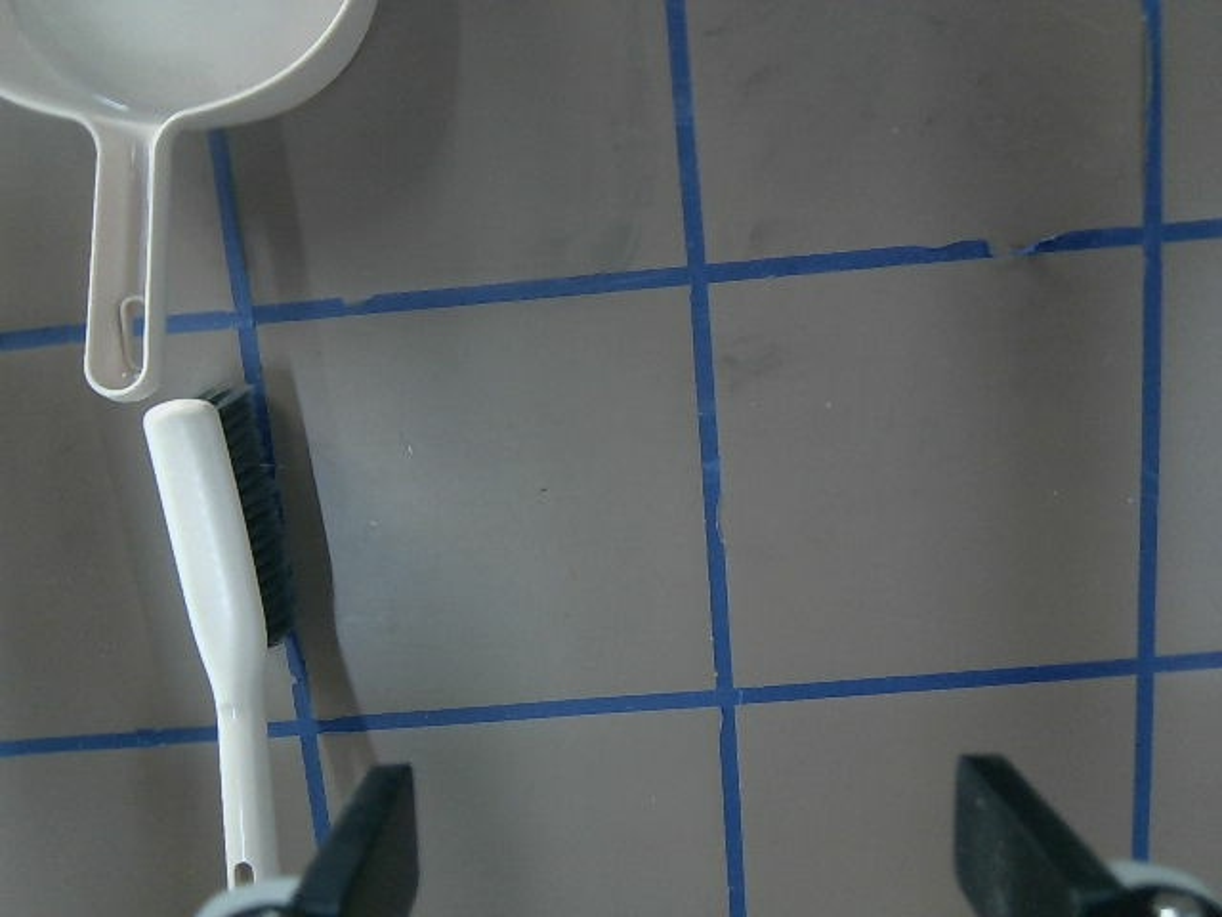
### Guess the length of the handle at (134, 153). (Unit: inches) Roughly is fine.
5 inches

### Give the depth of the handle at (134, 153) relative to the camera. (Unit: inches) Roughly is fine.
16 inches

